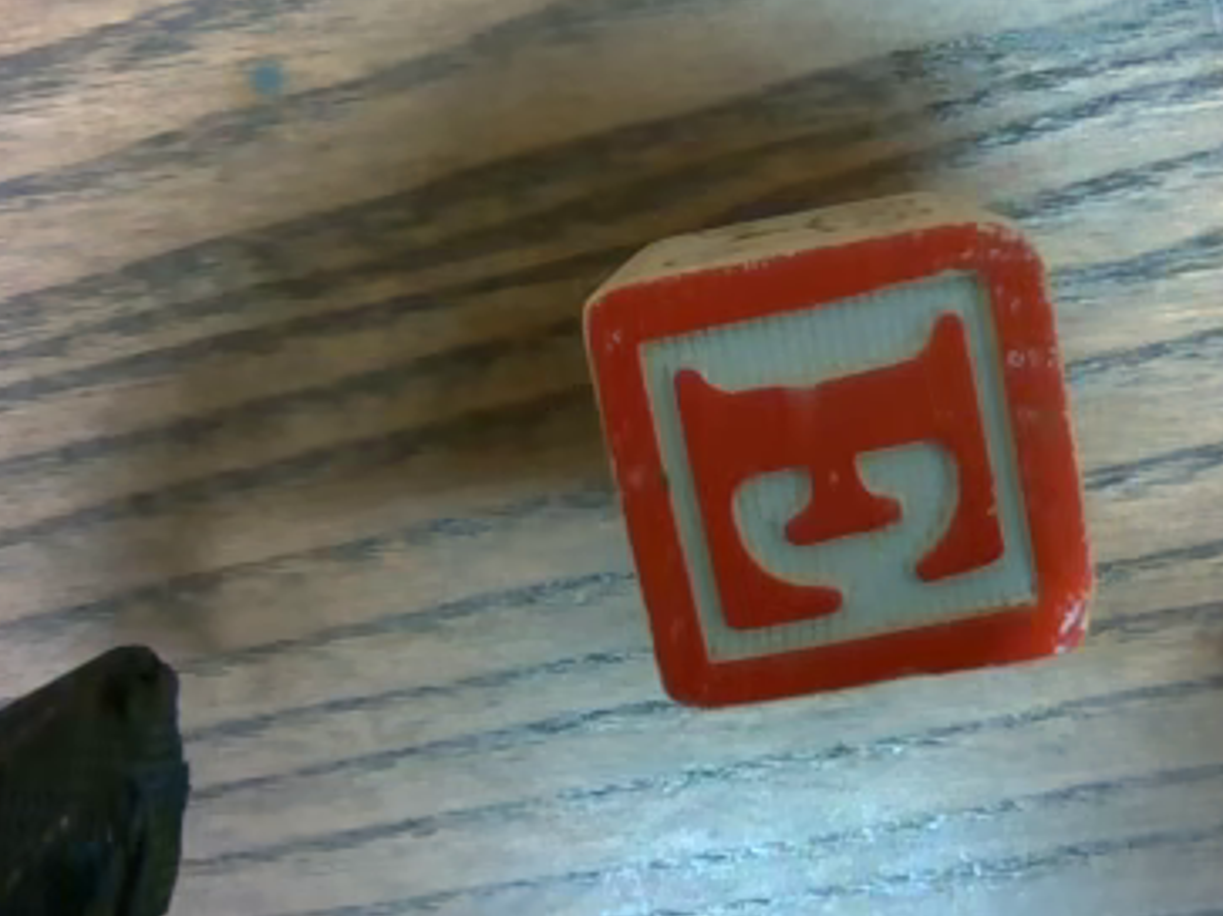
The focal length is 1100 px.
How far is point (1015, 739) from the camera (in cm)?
10.7
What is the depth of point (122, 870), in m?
0.083
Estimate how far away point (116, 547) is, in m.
0.106
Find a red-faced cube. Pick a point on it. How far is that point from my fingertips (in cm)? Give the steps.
Where the fingertips would meet: at (749, 713), depth ≈ 9.5 cm
Red-faced cube: at (823, 355), depth ≈ 7.0 cm
Ahead = object depth − fingertip depth = 7.0 − 9.5 = -2.5 cm
Right of the fingertips ≈ 0.5 cm
Down from the fingertips ≈ -3.2 cm
Total distance = √(ahead² + right² + down²) = √((-2.5)² + 0.5² + (-3.2)²) = 4.1 cm
